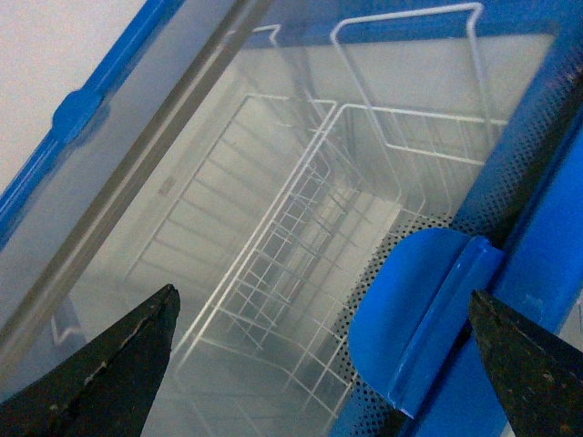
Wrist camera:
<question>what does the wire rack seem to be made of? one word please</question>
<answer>metal</answer>
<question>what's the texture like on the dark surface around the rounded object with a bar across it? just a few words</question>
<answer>finely speckled</answer>
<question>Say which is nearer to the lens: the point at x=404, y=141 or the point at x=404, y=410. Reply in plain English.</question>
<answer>Looking at the point at x=404, y=141 and the point at x=404, y=410, the camera sits closer to the point at x=404, y=410.</answer>
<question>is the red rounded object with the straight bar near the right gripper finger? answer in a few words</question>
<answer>it's near it, but it's blue</answer>
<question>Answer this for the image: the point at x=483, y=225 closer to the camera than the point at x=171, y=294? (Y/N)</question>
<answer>N</answer>
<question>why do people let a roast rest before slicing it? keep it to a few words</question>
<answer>so it keeps its juices</answer>
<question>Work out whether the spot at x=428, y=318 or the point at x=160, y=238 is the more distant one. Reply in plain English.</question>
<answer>Checking the spot at x=428, y=318 against the point at x=160, y=238, the farther from the camera turns out to be the point at x=160, y=238.</answer>
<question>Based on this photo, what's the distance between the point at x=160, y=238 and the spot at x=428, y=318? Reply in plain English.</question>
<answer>As the crow flies, the point at x=160, y=238 to the spot at x=428, y=318 is 51.8 centimetres.</answer>
